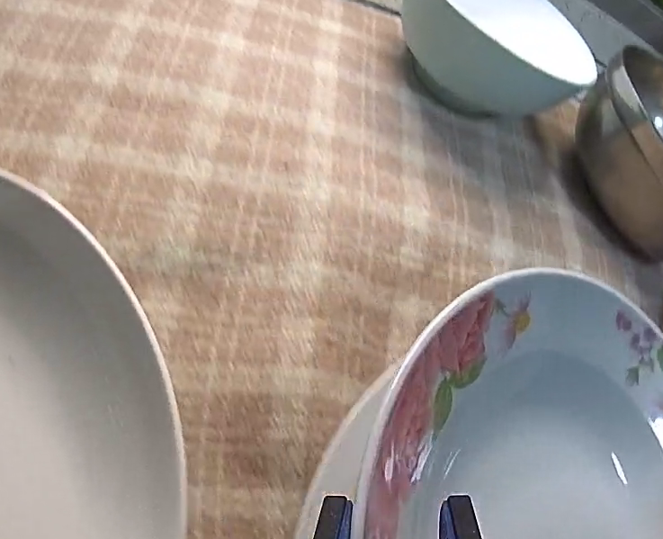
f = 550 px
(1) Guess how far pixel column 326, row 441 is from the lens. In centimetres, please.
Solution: The distance from the camera to pixel column 326, row 441 is 17.2 cm.
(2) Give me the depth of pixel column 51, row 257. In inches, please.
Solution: In camera coordinates, pixel column 51, row 257 has a depth of 5.8 in.
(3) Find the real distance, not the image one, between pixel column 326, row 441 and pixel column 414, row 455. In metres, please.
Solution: The distance of pixel column 326, row 441 from pixel column 414, row 455 is about 0.042 m.
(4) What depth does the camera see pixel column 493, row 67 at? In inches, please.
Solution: Measured from the camera, pixel column 493, row 67 is 9.1 in away.
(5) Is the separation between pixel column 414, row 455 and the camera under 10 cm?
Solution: nope
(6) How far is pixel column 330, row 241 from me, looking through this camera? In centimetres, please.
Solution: The distance from the camera to pixel column 330, row 241 is 20.9 cm.
